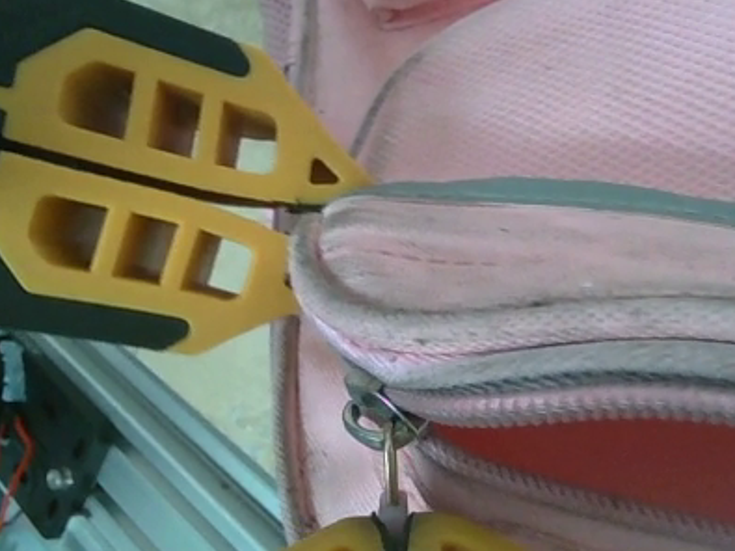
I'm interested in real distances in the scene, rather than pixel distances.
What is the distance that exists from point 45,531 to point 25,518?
32mm

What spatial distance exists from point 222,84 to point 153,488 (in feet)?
0.96

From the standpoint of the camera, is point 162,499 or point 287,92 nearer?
point 287,92

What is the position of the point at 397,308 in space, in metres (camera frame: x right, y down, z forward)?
(0.004, 0.004, 0.097)

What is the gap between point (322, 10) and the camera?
0.20m

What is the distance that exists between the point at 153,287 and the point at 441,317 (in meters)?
0.04

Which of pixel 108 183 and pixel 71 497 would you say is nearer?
pixel 108 183

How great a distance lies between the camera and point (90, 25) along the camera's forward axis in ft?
0.34

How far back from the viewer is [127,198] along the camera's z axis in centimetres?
10.5

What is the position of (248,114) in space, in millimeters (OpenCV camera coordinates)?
(-18, -25, 113)

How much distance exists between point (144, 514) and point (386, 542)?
31.0cm

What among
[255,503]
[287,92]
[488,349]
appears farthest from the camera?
[255,503]

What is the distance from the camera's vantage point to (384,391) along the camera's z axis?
0.10m

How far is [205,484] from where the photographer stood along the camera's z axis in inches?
13.30

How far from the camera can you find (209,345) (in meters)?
0.11

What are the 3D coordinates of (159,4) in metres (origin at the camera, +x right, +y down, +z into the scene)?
(-0.118, -0.154, 0.422)

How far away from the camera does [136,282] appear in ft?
0.35

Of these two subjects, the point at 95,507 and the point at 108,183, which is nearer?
the point at 108,183

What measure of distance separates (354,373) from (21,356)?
0.38 metres

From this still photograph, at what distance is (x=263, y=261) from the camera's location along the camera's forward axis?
0.11 m

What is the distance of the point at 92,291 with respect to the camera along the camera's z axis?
0.10m

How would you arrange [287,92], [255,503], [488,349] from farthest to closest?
1. [255,503]
2. [287,92]
3. [488,349]
